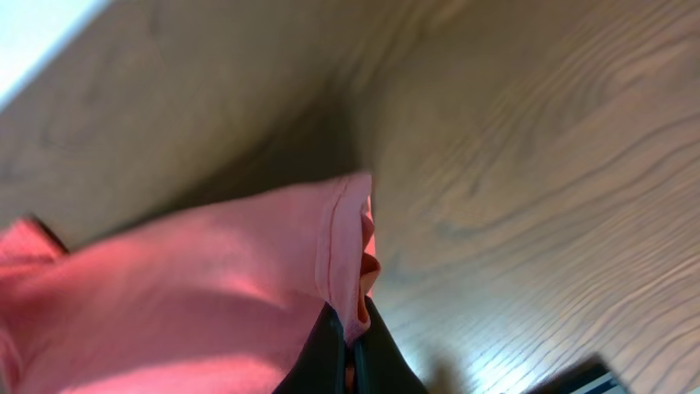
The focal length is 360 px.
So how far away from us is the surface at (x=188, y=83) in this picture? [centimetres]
49
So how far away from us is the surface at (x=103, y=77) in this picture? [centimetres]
53
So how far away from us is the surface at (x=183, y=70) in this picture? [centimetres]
49
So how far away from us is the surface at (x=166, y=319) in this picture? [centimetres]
44
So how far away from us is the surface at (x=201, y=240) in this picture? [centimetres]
45
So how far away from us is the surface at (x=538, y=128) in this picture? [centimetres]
38
